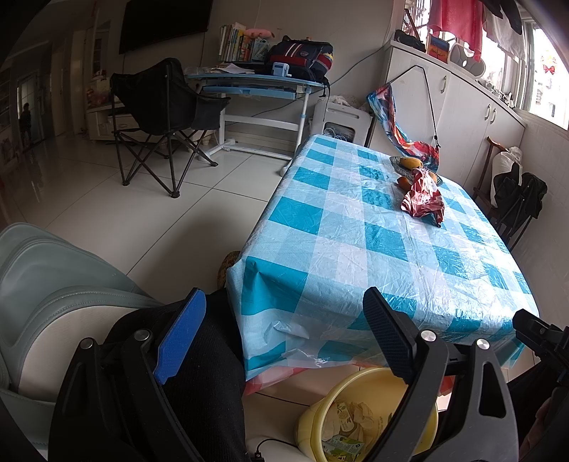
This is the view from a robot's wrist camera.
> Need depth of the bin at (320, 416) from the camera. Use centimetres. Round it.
Approx. 21 cm
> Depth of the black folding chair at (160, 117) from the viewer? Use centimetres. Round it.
Approx. 77 cm
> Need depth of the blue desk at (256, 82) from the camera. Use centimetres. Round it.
Approx. 100 cm
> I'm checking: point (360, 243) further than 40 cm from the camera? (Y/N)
N
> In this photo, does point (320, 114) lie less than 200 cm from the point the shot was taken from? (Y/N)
Y
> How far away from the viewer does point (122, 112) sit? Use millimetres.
Approx. 1366 mm
